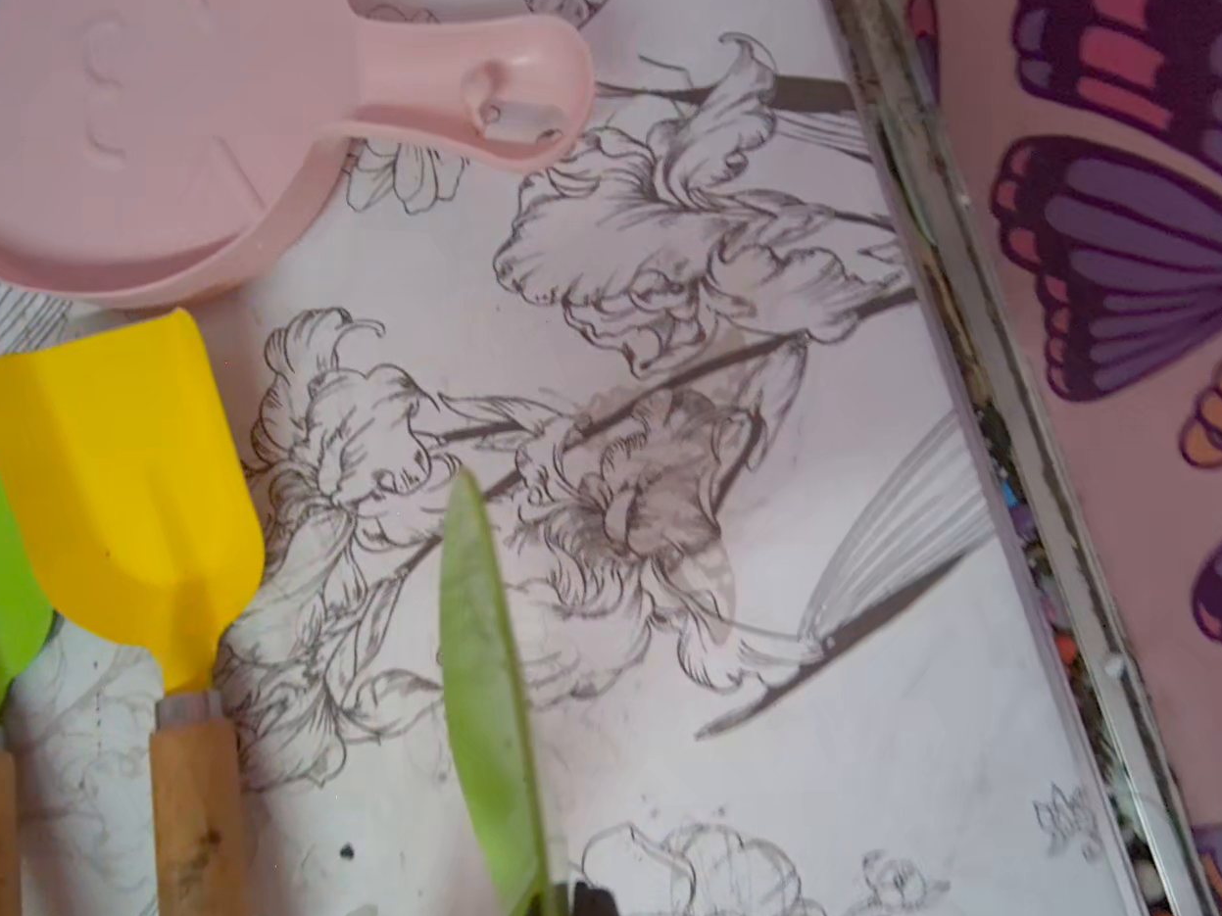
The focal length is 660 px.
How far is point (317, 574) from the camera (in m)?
0.204
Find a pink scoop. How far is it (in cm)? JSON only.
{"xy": [170, 103], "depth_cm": 21.2}
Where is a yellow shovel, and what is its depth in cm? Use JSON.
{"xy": [105, 416], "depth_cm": 19.0}
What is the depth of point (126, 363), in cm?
18.8
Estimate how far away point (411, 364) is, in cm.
20.7
